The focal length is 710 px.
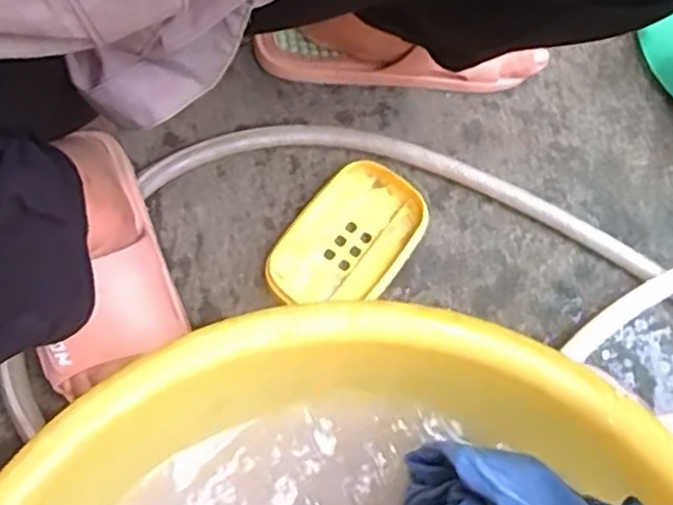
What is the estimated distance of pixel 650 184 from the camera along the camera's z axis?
0.653 metres

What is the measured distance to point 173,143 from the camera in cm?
64.1

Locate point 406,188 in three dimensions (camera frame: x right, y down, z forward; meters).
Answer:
(0.061, -0.056, 0.612)

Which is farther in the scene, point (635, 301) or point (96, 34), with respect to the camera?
point (635, 301)

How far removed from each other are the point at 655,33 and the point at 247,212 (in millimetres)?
418

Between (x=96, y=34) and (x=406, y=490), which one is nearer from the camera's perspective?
(x=96, y=34)

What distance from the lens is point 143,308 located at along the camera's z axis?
0.518 metres

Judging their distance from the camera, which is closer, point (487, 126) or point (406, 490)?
point (406, 490)

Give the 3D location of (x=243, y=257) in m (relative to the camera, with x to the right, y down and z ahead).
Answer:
(-0.079, 0.004, 0.602)

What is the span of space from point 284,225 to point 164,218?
10.3cm

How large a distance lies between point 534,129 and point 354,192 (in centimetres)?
19.1

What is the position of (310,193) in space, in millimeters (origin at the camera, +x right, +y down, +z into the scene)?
(-23, -52, 623)

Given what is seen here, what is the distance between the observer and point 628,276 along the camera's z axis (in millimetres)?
611

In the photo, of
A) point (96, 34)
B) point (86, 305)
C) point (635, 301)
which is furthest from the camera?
point (635, 301)

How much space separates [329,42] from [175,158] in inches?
6.84

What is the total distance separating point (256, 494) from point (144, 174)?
0.938 ft

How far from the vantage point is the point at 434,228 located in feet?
2.042

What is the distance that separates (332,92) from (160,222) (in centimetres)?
19.9

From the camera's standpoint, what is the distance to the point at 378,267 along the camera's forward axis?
1.970 ft

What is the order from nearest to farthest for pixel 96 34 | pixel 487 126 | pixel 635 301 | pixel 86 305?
1. pixel 96 34
2. pixel 86 305
3. pixel 635 301
4. pixel 487 126

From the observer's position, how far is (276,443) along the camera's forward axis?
0.488 metres

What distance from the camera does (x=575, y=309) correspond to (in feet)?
1.985

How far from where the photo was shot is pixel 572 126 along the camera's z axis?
67.0 centimetres
